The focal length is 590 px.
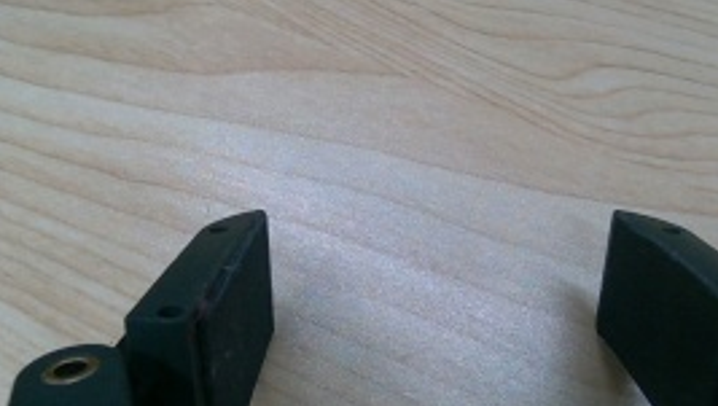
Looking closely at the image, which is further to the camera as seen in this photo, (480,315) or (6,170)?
(6,170)

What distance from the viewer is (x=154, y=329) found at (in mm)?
63

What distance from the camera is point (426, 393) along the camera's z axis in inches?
3.89

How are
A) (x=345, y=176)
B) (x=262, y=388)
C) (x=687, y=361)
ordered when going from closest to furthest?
(x=687, y=361) < (x=262, y=388) < (x=345, y=176)

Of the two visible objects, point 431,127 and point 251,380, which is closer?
point 251,380

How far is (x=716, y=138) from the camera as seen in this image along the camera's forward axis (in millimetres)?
124

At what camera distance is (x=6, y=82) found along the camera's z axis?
0.465ft

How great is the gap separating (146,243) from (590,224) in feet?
0.289

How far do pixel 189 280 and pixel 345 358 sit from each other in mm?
41

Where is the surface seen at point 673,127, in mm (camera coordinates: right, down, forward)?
(69, -17, 126)

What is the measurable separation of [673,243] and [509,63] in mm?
73

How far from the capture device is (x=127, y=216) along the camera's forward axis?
0.121 meters

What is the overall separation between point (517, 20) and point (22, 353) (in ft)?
0.424

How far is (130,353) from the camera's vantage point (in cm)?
6.4

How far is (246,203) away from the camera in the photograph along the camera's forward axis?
0.397 feet

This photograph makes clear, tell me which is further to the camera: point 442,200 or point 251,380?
point 442,200

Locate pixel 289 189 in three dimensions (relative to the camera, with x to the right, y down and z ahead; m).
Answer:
(-0.014, -0.003, 0.122)

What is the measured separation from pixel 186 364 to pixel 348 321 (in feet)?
0.152

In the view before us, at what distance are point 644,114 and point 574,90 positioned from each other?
0.016m

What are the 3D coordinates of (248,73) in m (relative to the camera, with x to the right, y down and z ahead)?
(-0.025, -0.030, 0.140)

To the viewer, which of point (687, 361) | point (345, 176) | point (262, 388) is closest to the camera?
point (687, 361)

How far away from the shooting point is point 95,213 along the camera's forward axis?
12.1cm

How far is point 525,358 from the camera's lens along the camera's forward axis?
10.1 cm
